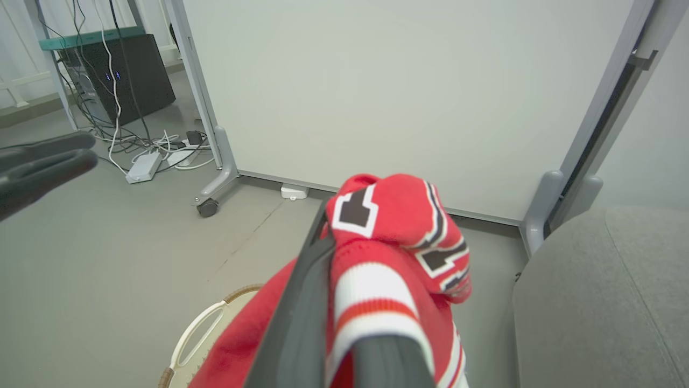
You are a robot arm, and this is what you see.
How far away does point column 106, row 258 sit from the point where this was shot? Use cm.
73.6 centimeters.
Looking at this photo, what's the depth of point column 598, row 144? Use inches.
20.8 inches.
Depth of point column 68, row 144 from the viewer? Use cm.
13.3 centimeters.
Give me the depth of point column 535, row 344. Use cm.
34.7 centimeters.
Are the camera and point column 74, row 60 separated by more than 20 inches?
Yes.
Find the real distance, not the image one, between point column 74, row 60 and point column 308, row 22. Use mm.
1525 millimeters.
